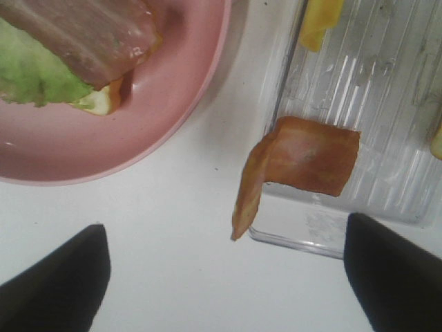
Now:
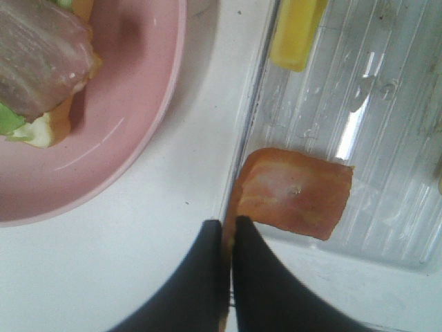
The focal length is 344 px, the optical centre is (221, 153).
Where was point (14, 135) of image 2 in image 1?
[80, 103]
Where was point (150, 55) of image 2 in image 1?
[192, 38]
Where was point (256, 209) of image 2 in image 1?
[277, 171]
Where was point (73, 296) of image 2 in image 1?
[113, 257]
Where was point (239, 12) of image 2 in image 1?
[265, 3]
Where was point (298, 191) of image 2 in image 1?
[313, 154]
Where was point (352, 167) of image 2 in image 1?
[359, 132]
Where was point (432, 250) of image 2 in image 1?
[426, 205]
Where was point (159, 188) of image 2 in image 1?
[194, 156]
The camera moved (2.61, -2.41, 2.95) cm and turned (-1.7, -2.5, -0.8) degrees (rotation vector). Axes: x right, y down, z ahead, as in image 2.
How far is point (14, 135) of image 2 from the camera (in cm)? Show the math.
Same point in image 1: (80, 103)
Lens distortion: small
Corrected for the turn = (80, 103) rotated by (1.7, 2.5, 0.8) degrees = (97, 92)
Parallax in x = 97 - 14 = 83 px
Pixels from centre = 97 - 221 = -124 px
Depth = (focal length × move right - pixels from centre × move ahead) / parallax = (344 × 2.61 - (-124) × 2.95) / 83 = (897.84 - (-365.8)) / 83 = 1263.64 / 83 = 15.2 cm
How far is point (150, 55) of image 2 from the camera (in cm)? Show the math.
Same point in image 1: (192, 38)
Lens distortion: small
Corrected for the turn = (192, 38) rotated by (1.7, 2.5, 0.8) degrees = (209, 27)
Parallax in x = 209 - 150 = 59 px
Pixels from centre = 209 - 221 = -12 px
Depth = (focal length × move right - pixels from centre × move ahead) / parallax = (344 × 2.61 - (-12) × 2.95) / 59 = (897.84 - (-35.4)) / 59 = 933.24 / 59 = 15.8 cm
